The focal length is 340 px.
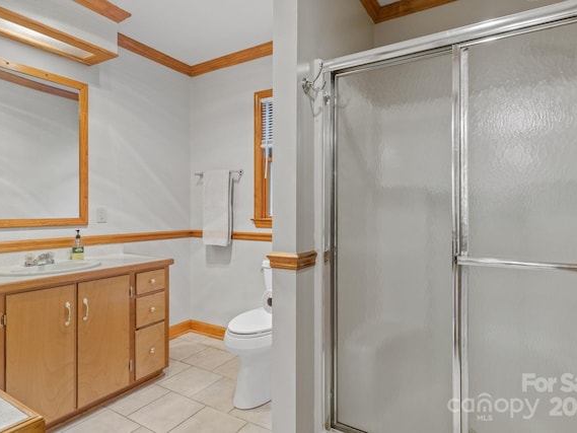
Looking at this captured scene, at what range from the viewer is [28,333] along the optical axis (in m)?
1.72

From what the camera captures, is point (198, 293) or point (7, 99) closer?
point (7, 99)

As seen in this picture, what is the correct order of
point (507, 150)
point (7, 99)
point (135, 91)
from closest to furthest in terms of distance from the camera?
point (507, 150) < point (7, 99) < point (135, 91)

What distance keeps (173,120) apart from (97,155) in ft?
2.64

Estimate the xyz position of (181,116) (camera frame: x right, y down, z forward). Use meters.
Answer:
(-0.99, -0.93, 3.20)

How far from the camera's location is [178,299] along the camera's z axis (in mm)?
3177

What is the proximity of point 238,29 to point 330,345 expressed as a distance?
7.44 ft

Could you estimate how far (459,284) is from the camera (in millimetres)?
1427

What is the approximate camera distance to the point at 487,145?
138 centimetres

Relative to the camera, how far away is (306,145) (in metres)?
1.57

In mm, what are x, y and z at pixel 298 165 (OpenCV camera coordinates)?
(46, -222, 1498)

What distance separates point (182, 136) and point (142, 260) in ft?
4.33

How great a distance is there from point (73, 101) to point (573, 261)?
117 inches

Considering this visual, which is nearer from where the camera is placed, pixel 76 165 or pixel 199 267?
pixel 76 165

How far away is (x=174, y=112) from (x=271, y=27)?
119cm

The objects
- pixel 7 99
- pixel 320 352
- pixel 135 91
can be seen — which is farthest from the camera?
pixel 135 91

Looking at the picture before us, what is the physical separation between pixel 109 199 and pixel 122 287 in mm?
803

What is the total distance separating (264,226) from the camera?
2835 millimetres

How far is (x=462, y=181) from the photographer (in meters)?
1.41

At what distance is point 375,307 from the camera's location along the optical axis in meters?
1.65

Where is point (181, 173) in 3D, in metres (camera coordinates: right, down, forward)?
(-0.99, -0.39, 3.21)

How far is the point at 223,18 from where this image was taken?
2392 mm

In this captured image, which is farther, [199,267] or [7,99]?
[199,267]
